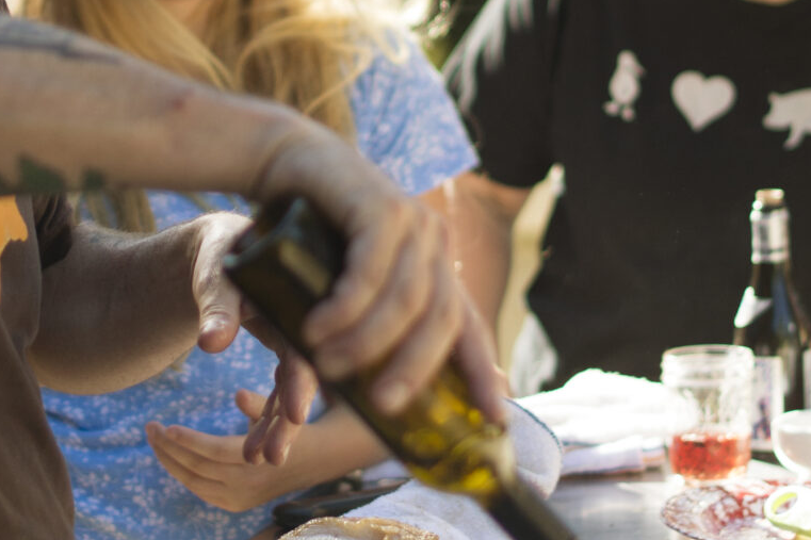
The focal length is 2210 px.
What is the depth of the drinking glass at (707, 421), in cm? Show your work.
Opposite edges: (707, 344), (707, 480)
Actual span ≈ 14.9 cm
Span in the image = 480 - 344 = 136 px
Depth = focal length · actual span / span in the image = 2210 · 14.9 / 136 = 242.1 cm
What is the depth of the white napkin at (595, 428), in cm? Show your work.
Opposite edges: (525, 410), (669, 410)
Actual span ≈ 17.7 cm
Span in the image = 669 - 525 = 144 px
Depth = focal length · actual span / span in the image = 2210 · 17.7 / 144 = 271.6 cm
